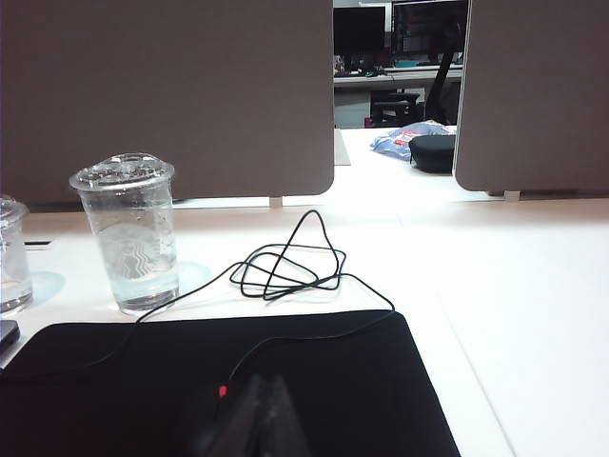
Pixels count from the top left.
The cup at (124, 190) sits 347 mm from the gripper's fingertips.
